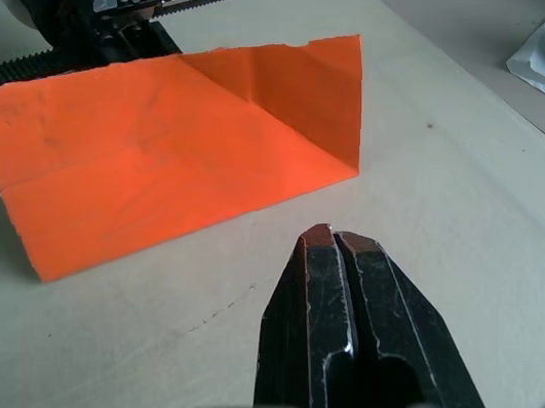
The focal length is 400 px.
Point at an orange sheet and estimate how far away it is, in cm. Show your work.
Location: (116, 159)
Opposite edges: (164, 58), (195, 230)
Size in pixels = √((195 - 164)² + (230 - 58)²) = 175 px
Actual size ≈ 7.2 cm
Depth = focal length × actual size / size in pixels = 400 × 7.2 / 175 = 16.5 cm
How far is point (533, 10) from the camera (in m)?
0.33
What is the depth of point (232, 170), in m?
0.18
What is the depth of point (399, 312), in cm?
6.6
